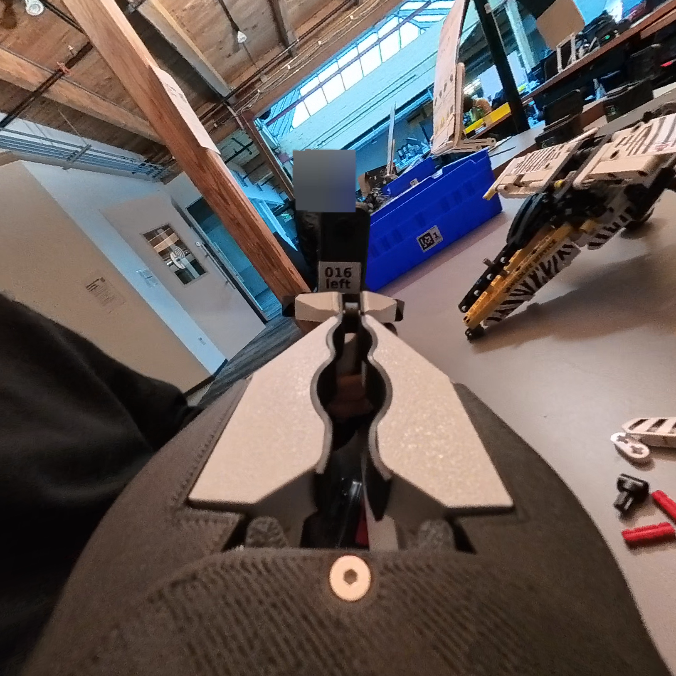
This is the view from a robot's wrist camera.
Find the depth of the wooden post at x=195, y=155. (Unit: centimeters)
184.6
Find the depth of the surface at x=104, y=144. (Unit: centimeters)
491.7
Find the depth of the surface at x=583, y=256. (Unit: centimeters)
29.7
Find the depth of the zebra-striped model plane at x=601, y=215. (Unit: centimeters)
21.7
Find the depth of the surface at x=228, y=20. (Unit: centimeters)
435.9
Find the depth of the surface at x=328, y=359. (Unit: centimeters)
10.3
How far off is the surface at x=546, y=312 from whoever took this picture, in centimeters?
26.1
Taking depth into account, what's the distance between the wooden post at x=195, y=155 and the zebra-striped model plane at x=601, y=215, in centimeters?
206.7
